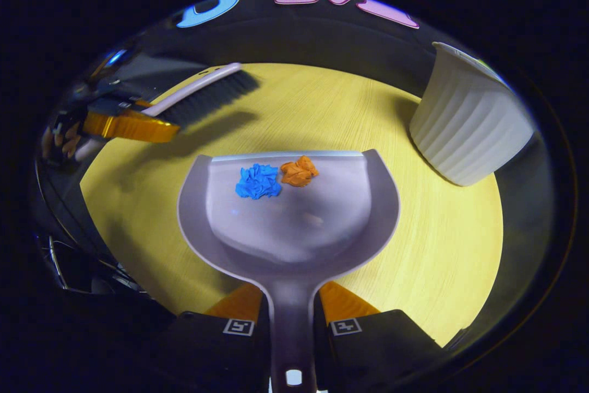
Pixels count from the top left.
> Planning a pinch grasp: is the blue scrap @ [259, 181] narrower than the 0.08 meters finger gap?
Yes.
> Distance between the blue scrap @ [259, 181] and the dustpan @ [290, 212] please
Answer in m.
0.045
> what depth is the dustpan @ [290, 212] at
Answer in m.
0.155
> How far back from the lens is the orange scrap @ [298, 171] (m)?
0.161
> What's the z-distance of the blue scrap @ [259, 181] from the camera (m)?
0.164
